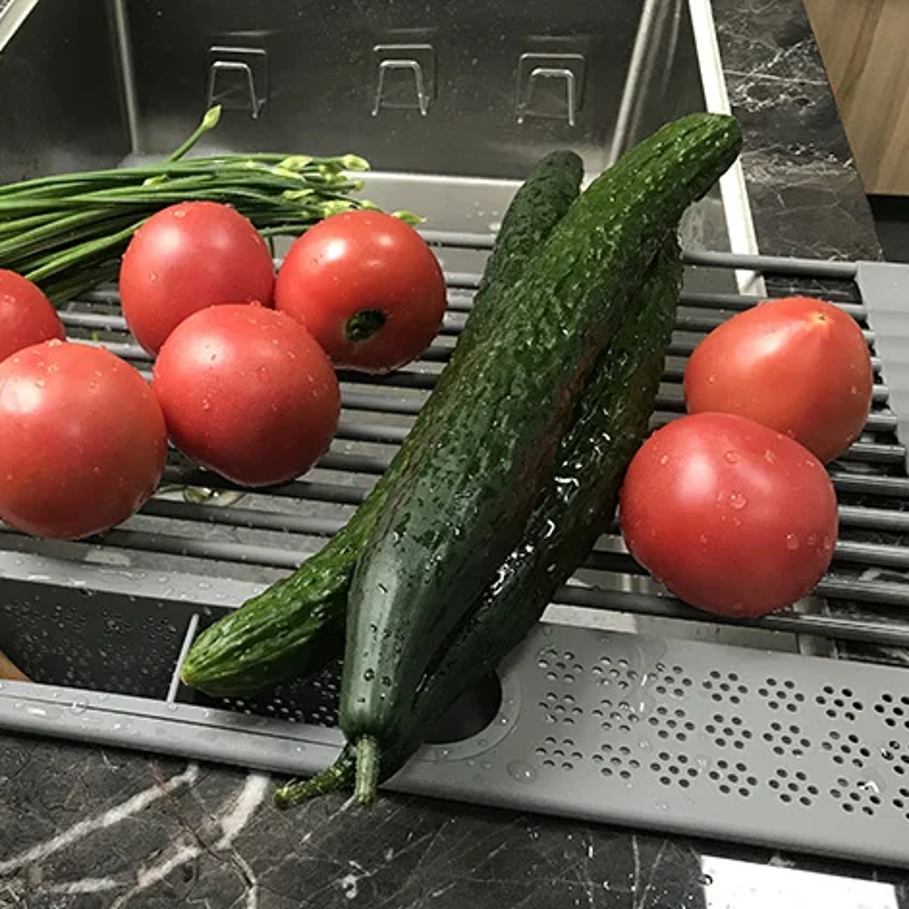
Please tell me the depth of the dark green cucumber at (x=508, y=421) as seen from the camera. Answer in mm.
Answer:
About 576 millimeters.
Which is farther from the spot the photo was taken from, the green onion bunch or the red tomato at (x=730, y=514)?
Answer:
The green onion bunch.
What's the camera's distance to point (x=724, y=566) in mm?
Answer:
About 578 millimeters.
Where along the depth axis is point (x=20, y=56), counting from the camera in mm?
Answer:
About 1012 millimeters.
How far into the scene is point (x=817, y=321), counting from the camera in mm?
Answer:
About 628 millimeters.
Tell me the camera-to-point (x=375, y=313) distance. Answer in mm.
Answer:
About 701 millimeters.
